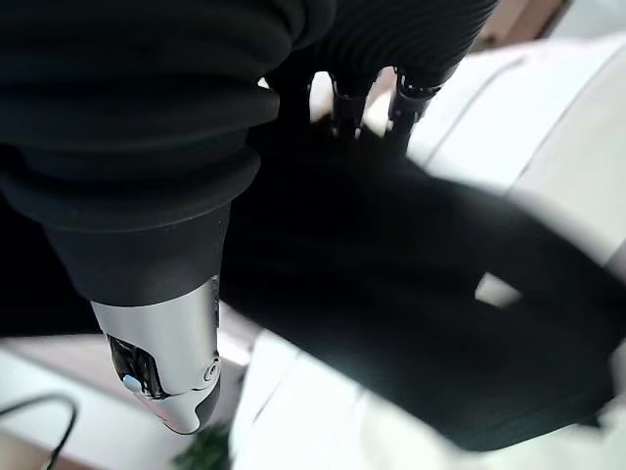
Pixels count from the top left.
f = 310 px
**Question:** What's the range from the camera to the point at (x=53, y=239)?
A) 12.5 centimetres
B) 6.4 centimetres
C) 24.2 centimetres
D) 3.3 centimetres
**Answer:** B)

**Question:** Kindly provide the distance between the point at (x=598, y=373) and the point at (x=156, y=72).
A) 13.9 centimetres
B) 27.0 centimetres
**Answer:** B)

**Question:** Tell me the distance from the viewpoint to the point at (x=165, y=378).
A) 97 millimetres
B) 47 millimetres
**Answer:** A)

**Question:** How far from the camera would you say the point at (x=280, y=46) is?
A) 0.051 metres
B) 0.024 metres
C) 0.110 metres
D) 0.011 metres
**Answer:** A)

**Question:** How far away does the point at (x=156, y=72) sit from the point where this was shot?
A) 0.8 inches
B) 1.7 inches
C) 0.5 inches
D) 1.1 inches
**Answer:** B)

